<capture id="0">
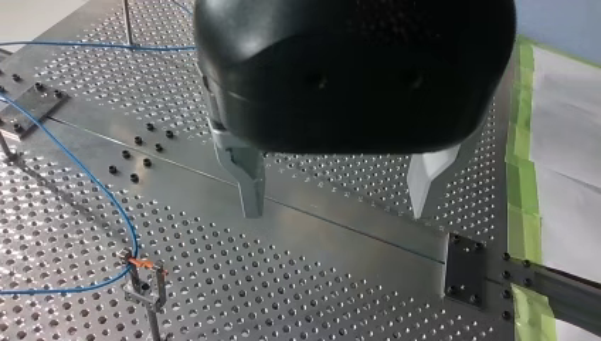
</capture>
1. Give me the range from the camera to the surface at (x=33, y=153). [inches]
21.9
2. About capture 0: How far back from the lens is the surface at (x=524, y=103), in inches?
33.2
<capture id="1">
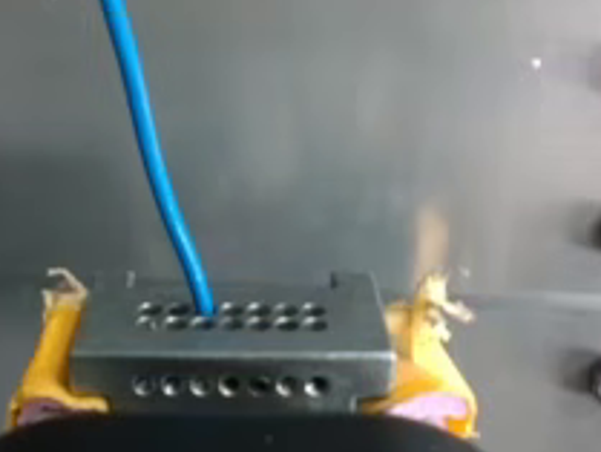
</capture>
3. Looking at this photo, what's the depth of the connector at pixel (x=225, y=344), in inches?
4.5
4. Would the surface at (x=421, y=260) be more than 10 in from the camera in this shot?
no
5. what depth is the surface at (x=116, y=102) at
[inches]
7.4
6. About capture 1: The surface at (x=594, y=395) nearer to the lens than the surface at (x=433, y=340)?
no
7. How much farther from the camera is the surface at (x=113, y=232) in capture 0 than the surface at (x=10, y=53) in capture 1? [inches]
12.6
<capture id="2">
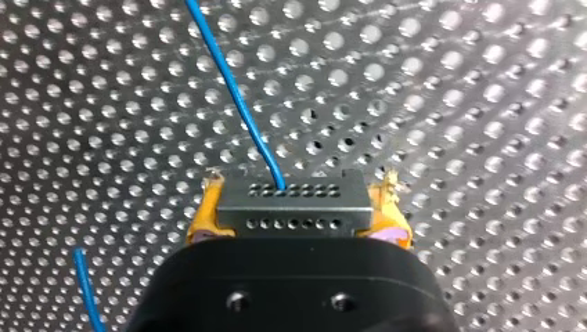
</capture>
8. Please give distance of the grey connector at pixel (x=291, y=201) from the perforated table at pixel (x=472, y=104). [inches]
5.9
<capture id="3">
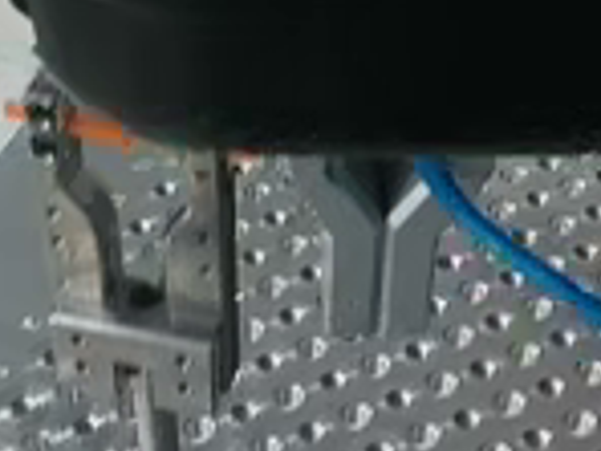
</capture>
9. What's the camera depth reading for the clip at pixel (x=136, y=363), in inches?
8.4
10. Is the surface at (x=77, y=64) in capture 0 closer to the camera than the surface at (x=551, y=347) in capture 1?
no
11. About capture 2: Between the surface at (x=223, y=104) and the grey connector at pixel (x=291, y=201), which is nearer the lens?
grey connector at pixel (x=291, y=201)
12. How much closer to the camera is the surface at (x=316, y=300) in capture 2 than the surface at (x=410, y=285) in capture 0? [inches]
18.4
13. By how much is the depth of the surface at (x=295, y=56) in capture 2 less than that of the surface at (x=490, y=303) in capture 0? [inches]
12.1
